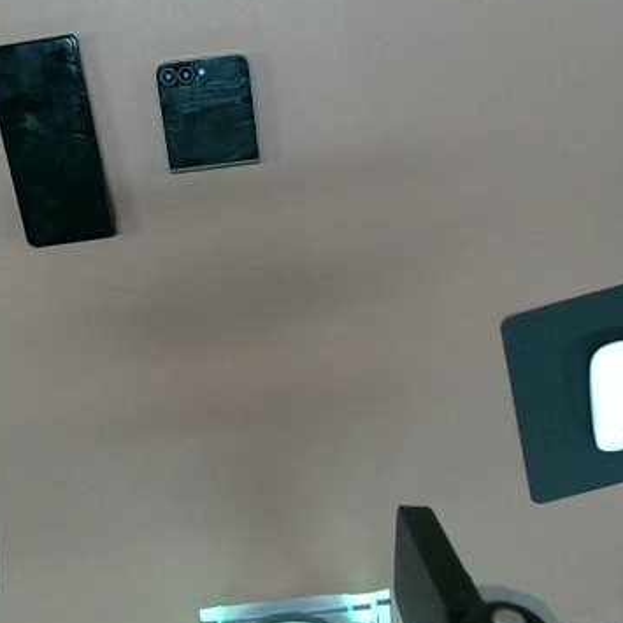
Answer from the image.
Q1. What's the actual width across the long slim black slab at [46, 141]? Answer in a sentence.
A1. In reality, the long slim black slab at [46, 141] is 7.2 centimetres wide.

Q2. Verify: width of the small black flip phone at [207, 111] > 5 centimetres?
A2. Yes

Q3. Please estimate the real-world length of the long slim black slab at [46, 141], taking its longest visible dimension. Answer in a sentence.
A3. A ruler laid along the long slim black slab at [46, 141] would read about 15.8 centimetres.

